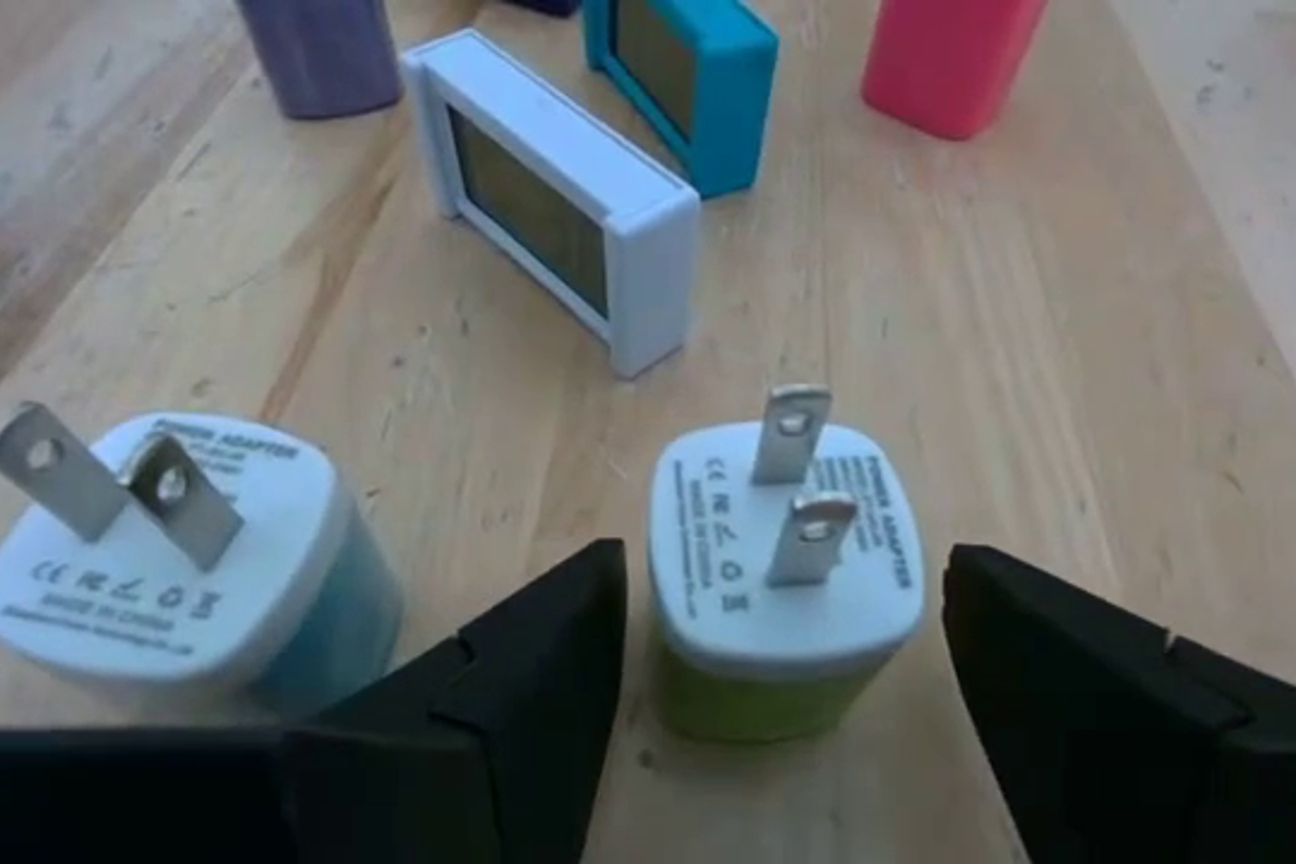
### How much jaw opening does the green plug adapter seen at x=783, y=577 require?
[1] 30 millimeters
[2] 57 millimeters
[1]

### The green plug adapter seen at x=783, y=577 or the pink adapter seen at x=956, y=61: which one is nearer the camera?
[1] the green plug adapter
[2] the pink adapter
[1]

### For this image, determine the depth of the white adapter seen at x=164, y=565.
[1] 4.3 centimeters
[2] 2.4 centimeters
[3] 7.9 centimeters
[3]

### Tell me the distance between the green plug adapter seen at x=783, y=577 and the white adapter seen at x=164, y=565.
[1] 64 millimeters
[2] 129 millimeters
[1]

